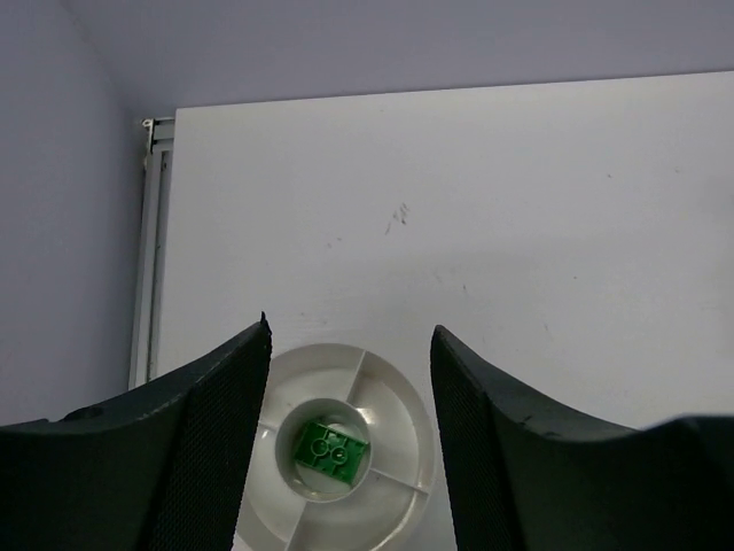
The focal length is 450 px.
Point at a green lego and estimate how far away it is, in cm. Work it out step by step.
Location: (329, 452)
Edges: (321, 471), (338, 431)
Apparent size = sqrt((338 - 321)^2 + (471 - 431)^2) = 43 px
Physical size: about 3.0 cm
Depth = focal length * physical size / apparent size = 450 * 3.0 / 43 = 31.4 cm
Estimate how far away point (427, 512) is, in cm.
37.1
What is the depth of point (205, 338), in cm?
42.4
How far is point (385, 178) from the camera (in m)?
0.498
